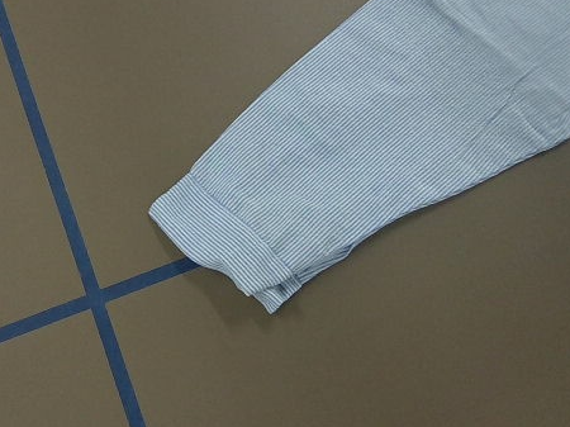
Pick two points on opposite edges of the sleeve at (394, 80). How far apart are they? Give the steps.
Real size ≈ 16.0 cm
Endpoints: (348, 19), (473, 186)
Size in pixels = √((473 - 348)² + (186 - 19)²) = 209 px
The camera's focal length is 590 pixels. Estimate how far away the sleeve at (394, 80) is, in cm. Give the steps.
Distance = focal length · real size / size in pixels = 590 · 16.0 / 209 = 45.2 cm
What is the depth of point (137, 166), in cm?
43.5
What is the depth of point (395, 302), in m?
0.409
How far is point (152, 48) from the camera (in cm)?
46.1
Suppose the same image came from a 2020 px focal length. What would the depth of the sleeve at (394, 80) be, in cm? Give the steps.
Distance = focal length · real size / size in pixels = 2020 · 16.0 / 209 = 154.6 cm
